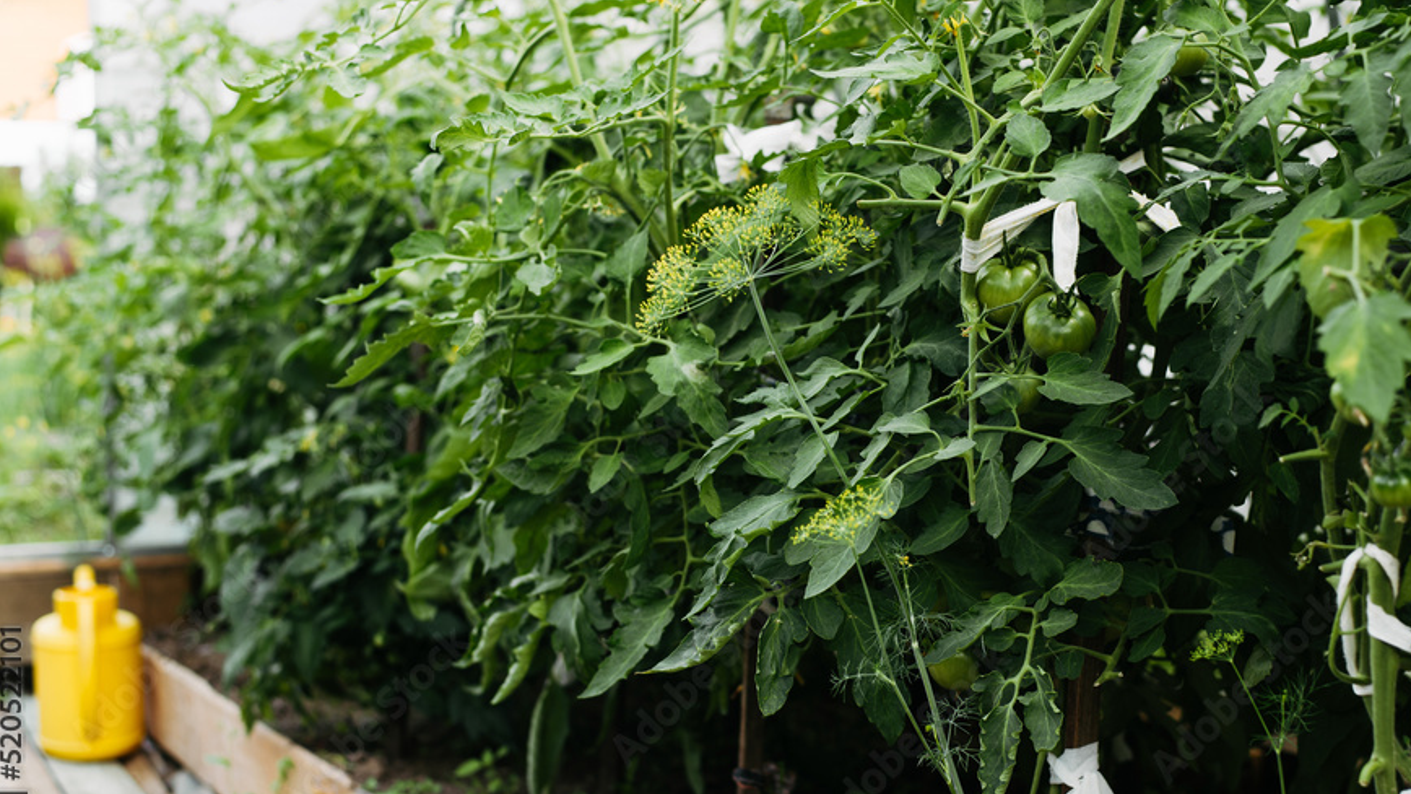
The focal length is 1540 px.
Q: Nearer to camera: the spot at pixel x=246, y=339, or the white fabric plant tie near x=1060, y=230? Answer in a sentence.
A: Pretty sure it's the white fabric plant tie near x=1060, y=230.
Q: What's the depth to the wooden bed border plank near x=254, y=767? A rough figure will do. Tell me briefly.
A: Maybe 211 cm.
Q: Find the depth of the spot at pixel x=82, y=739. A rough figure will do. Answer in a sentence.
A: The camera is 238 cm from the spot at pixel x=82, y=739.
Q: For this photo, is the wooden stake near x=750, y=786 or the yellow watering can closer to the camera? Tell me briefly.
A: The wooden stake.
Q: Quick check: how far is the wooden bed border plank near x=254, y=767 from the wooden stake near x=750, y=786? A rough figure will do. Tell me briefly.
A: Roughly 88 cm in a straight line.
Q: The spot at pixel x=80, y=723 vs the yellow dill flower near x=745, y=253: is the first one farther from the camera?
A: yes
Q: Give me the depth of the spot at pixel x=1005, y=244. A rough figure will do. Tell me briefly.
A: Close to 127 cm.
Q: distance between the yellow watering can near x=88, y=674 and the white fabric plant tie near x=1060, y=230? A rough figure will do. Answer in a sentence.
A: I'd say 179 cm.
